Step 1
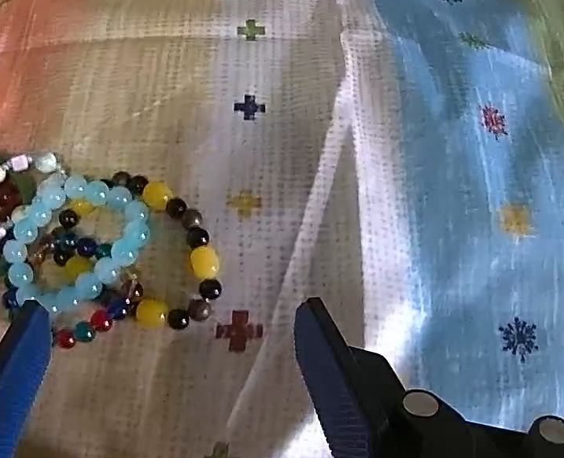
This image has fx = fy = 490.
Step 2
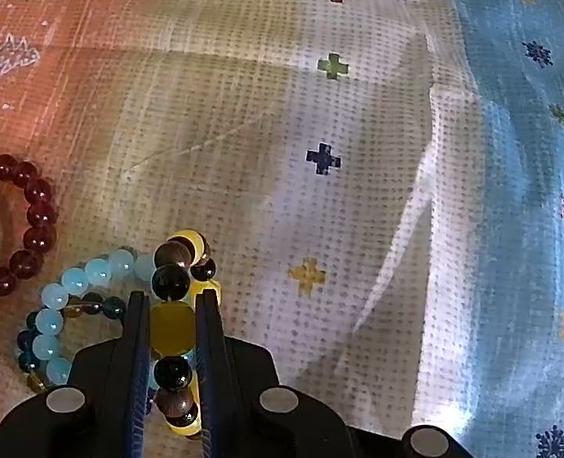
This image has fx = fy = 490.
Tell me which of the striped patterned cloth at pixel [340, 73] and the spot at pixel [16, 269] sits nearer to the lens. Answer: the spot at pixel [16, 269]
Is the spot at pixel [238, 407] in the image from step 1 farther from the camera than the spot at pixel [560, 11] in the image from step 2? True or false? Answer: false
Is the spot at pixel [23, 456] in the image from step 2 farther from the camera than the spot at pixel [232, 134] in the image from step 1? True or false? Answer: false
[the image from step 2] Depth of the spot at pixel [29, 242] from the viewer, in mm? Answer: 197mm
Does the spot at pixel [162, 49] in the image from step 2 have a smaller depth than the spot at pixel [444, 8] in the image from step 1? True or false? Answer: true
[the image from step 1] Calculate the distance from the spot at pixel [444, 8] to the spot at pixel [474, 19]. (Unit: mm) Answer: 22mm
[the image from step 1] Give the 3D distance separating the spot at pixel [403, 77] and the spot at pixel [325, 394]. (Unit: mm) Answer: 207mm
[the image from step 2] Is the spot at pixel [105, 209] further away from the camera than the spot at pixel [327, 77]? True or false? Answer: false
